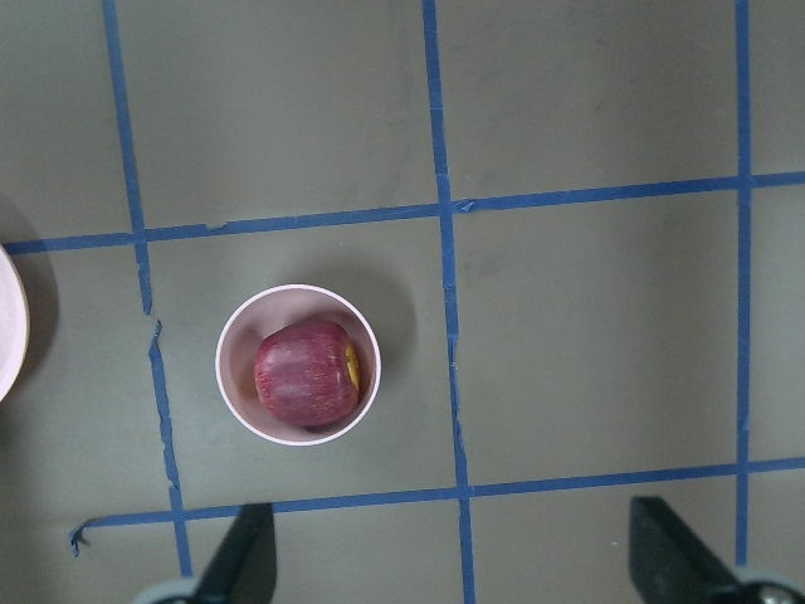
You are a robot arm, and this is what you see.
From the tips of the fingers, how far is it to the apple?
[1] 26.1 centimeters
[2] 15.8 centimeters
1
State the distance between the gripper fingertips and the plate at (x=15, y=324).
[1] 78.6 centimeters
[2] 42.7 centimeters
2
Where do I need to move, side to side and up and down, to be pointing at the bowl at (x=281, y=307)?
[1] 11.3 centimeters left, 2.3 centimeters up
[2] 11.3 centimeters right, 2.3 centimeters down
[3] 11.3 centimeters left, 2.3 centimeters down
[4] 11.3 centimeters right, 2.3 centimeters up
1
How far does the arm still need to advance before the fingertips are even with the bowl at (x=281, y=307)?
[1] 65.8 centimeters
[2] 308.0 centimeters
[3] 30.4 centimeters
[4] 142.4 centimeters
3
